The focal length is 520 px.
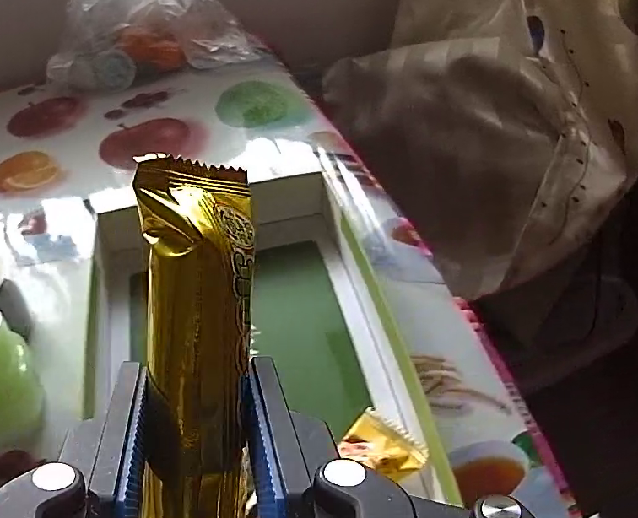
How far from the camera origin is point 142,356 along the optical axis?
26.7 centimetres

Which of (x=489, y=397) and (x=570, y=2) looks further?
(x=570, y=2)

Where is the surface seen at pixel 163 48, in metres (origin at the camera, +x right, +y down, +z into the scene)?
(-0.159, -0.227, 0.505)

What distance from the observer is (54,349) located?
0.27 m

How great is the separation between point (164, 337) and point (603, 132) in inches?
22.44

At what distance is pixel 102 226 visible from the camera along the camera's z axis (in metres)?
0.30

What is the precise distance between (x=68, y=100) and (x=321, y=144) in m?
0.30

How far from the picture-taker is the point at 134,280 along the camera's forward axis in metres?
0.31

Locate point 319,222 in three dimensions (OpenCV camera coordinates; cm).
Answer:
(0.0, -2.4, 34.1)

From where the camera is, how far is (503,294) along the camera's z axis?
0.64 metres

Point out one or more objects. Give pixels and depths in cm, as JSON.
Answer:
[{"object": "long gold bar packet", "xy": [197, 342], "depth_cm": 10.8}]

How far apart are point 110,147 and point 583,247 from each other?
0.57m

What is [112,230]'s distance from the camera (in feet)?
1.01

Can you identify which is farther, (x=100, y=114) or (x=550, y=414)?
(x=550, y=414)

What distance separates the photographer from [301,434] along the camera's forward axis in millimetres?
96

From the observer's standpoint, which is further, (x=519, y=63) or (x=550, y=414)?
(x=550, y=414)

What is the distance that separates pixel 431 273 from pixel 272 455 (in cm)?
23.9

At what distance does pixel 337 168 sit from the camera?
39.1 centimetres
